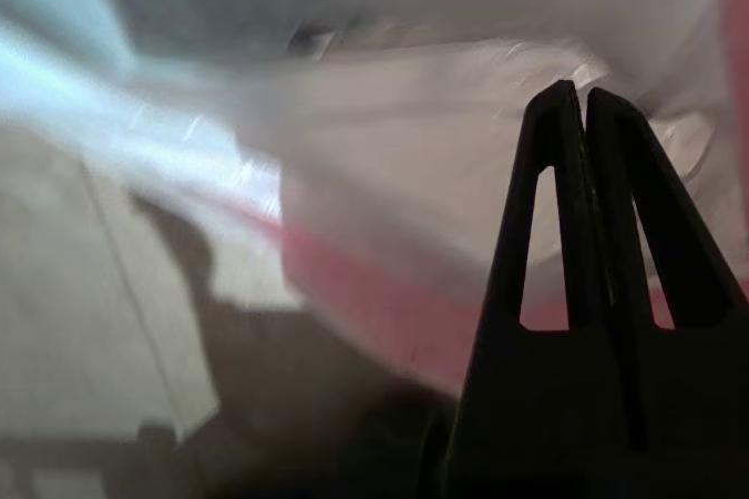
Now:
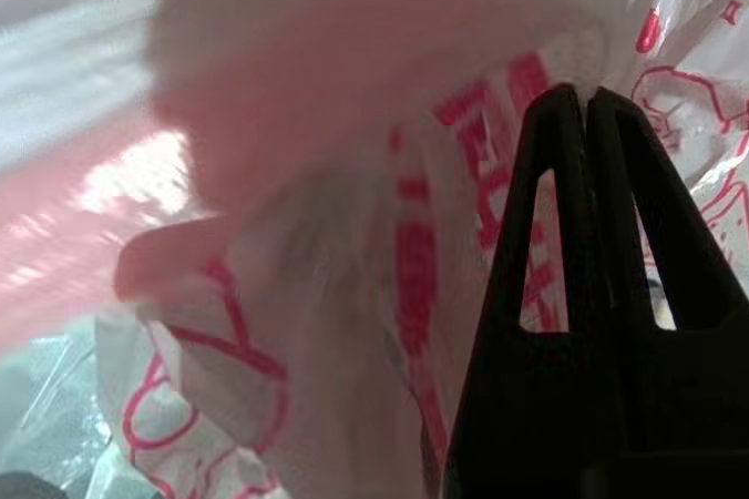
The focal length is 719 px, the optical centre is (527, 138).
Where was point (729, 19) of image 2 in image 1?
out of view
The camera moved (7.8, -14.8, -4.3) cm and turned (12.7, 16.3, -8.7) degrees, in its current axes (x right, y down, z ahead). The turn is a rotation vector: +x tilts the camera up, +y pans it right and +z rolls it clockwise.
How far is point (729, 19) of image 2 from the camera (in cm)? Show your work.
Same point in image 1: out of view, so can't triangulate
Estimated depth: about 22.8 cm
